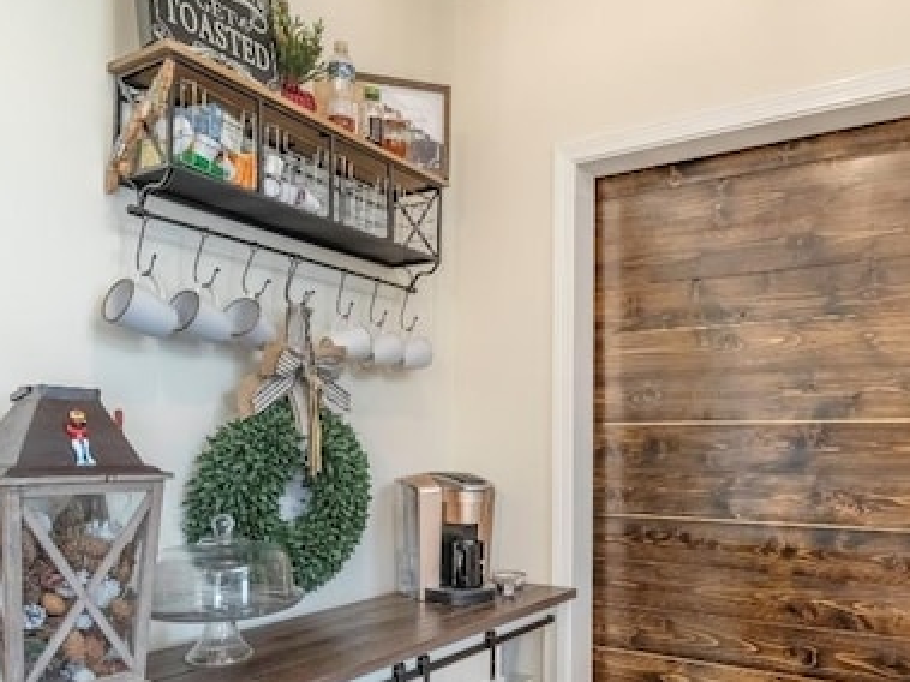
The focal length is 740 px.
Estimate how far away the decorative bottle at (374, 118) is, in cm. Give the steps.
Opposite edges: (373, 85), (372, 142)
True size ≈ 14.9 cm
Size in the image = sqrt((373 - 372)^2 + (142 - 85)^2) = 57 px
Depth = focal length * true size / size in the image = 740 * 14.9 / 57 = 193.4 cm
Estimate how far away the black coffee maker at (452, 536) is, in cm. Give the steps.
Opposite edges: (445, 472), (445, 601)
True size ≈ 35.3 cm
Size in the image = 601 - 472 = 129 px
Depth = focal length * true size / size in the image = 740 * 35.3 / 129 = 202.5 cm
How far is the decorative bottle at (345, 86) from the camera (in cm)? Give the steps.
Opposite edges: (343, 41), (344, 128)
True size ≈ 21.4 cm
Size in the image = sqrt((344 - 343)^2 + (128 - 41)^2) = 87 px
Depth = focal length * true size / size in the image = 740 * 21.4 / 87 = 182.0 cm
